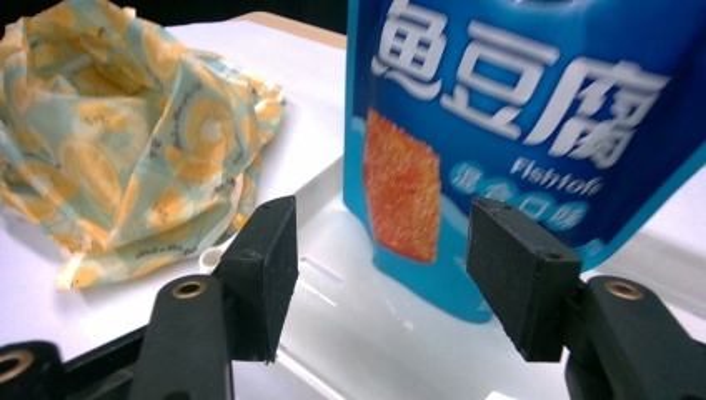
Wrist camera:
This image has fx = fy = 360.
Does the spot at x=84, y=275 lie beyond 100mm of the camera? Yep.
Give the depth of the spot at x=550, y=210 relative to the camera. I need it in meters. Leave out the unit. 0.155
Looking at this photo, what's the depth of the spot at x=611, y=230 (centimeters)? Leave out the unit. 15.6
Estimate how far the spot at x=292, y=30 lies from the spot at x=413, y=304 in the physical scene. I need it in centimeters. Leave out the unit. 53.3
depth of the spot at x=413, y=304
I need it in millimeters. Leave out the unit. 235
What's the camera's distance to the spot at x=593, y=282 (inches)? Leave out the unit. 2.6
